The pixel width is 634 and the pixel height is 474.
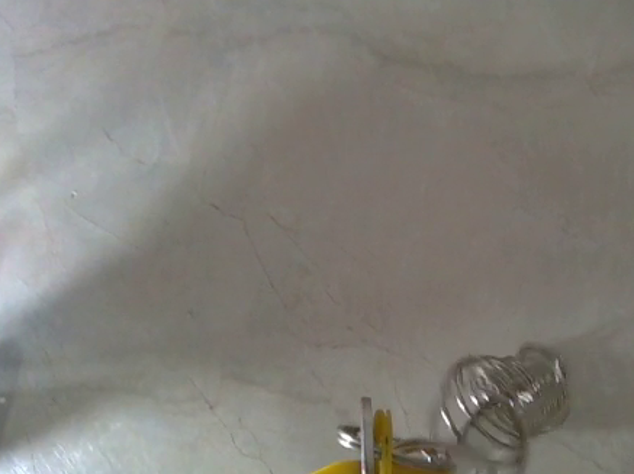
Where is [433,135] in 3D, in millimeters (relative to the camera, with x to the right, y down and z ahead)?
(58, -50, 284)

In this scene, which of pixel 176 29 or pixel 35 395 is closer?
pixel 35 395

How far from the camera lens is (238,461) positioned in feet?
0.940

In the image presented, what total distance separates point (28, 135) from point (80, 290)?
0.464ft

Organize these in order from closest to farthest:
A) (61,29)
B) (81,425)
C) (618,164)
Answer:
(618,164) → (81,425) → (61,29)

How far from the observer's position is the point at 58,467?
343 mm

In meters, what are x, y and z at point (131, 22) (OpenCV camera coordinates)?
(-0.127, -0.148, 0.419)

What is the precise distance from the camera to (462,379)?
244 mm

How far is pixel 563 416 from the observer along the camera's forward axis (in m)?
0.220

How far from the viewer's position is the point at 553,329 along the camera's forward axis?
0.232 m

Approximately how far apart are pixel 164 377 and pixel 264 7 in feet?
0.747

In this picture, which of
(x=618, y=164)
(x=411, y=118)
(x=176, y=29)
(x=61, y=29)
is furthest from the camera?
(x=61, y=29)

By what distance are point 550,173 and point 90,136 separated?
304mm

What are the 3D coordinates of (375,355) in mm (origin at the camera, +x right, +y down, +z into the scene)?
(28, 57, 267)

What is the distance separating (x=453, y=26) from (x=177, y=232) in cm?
19.2

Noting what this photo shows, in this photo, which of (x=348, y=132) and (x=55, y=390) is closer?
(x=348, y=132)

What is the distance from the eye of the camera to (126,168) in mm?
382

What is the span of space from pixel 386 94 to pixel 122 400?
0.227m

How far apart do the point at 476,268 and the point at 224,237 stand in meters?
0.146

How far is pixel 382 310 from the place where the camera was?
0.271 meters

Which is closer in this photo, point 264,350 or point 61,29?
point 264,350

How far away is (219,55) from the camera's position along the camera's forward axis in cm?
36.9

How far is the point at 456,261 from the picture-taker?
260mm
